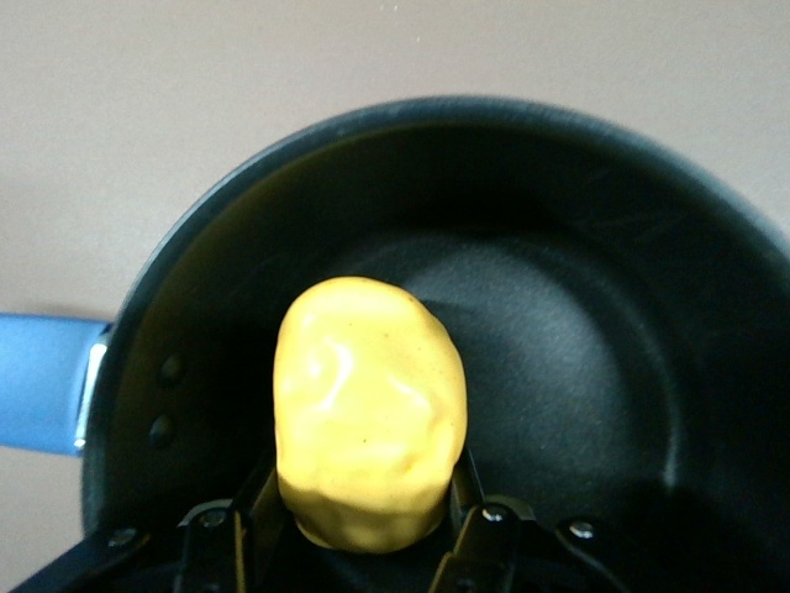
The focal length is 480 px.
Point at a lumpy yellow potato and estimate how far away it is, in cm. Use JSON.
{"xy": [370, 414], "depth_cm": 13.3}
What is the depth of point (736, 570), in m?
0.130
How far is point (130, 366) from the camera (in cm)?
12.1
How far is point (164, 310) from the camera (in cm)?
12.4
